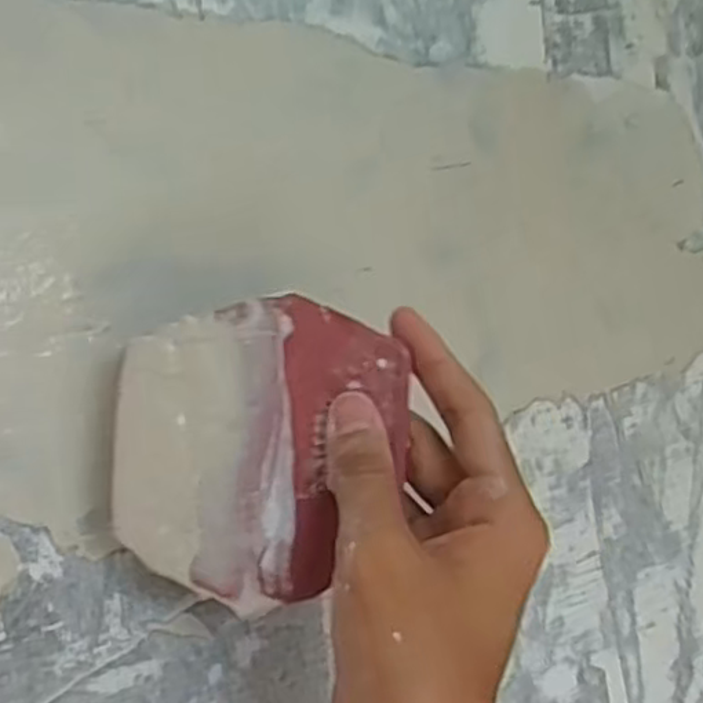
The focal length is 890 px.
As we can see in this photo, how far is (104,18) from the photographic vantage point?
1.022ft

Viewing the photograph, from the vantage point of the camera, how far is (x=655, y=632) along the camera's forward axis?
0.460m

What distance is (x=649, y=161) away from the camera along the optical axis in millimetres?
497

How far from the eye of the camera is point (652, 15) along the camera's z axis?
19.85 inches

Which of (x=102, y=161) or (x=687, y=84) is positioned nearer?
(x=102, y=161)

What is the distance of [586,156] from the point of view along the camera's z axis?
46.5cm

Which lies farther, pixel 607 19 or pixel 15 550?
pixel 607 19

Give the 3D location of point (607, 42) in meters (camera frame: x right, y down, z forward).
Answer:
(0.135, -0.164, 0.479)

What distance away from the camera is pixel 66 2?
0.304m

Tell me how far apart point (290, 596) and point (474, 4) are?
0.290m

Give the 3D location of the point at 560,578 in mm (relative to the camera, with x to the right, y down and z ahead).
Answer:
(100, 109, 426)

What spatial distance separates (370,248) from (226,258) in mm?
70

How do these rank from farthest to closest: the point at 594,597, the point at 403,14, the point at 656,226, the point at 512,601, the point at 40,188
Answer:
the point at 656,226 → the point at 594,597 → the point at 403,14 → the point at 40,188 → the point at 512,601

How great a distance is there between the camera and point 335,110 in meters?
0.374

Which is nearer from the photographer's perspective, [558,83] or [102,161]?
[102,161]

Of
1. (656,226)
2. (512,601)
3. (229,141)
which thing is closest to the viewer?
(512,601)

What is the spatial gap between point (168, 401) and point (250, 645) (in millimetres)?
105

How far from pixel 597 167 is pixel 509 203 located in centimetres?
7.2

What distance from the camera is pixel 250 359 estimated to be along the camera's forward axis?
11.50 inches

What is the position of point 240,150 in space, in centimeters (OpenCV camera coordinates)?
(-4.2, -7.7, 34.2)

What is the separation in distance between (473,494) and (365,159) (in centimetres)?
16.7

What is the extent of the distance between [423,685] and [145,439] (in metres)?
0.114

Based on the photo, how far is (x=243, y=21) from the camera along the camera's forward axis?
1.141 ft
